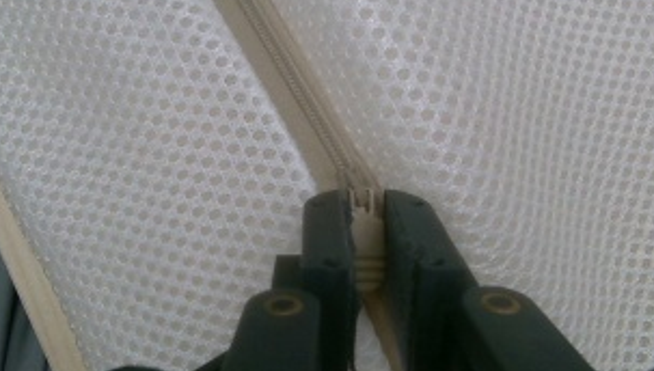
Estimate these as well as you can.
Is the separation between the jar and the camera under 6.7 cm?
not found
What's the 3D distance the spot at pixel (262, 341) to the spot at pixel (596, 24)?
15 cm
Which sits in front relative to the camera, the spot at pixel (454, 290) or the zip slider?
the spot at pixel (454, 290)
